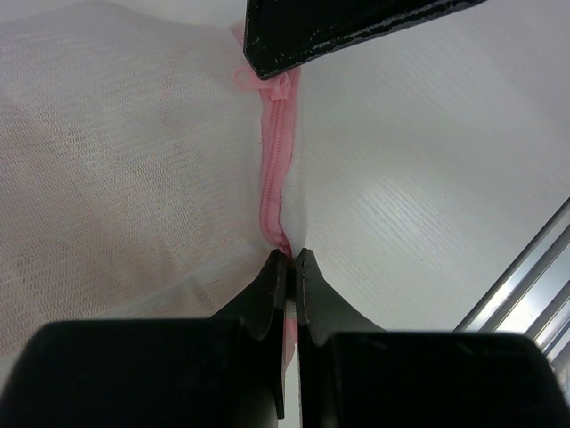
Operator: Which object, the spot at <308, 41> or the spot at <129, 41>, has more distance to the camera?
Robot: spot at <129, 41>
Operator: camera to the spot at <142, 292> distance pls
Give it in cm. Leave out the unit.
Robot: 23.4
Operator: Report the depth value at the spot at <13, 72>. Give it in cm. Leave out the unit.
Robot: 23.2
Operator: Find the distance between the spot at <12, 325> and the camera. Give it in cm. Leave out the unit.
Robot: 21.6
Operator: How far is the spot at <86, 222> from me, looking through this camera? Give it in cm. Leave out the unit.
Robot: 23.4
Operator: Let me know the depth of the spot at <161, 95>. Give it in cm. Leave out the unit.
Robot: 25.0
